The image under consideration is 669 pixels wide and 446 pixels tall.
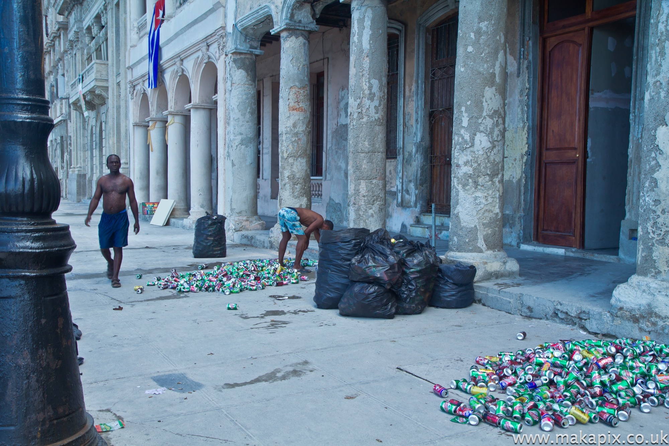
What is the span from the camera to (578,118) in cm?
840

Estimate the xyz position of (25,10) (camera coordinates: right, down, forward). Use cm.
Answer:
(-132, -90, 244)

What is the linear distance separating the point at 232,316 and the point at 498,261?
302 centimetres

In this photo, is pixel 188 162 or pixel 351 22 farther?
pixel 188 162

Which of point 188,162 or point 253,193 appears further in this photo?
point 188,162

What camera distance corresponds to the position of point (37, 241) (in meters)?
2.41

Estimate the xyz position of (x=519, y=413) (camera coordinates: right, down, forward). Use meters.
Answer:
(1.05, 1.08, 3.23)

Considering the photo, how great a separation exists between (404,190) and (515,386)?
8.32 m

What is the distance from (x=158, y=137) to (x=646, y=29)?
1469cm

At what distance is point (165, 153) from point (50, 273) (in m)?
17.2

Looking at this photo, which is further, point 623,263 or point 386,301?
point 623,263

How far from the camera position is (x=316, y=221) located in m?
8.62

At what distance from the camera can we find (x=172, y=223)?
16.8m

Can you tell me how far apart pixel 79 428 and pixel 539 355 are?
9.88ft

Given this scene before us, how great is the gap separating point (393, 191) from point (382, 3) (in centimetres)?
471

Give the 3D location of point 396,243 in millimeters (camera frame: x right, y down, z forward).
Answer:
(663, 213, 6078)

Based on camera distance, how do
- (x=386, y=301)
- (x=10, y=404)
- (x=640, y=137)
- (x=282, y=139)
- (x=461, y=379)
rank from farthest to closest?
(x=282, y=139)
(x=640, y=137)
(x=386, y=301)
(x=461, y=379)
(x=10, y=404)

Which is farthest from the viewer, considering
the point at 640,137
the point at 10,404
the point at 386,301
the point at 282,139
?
the point at 282,139

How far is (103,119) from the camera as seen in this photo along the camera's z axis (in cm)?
2692

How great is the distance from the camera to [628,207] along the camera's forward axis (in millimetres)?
7543

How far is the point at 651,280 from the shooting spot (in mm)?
4684

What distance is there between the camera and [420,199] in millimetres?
11422

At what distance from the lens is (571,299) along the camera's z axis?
5.39m
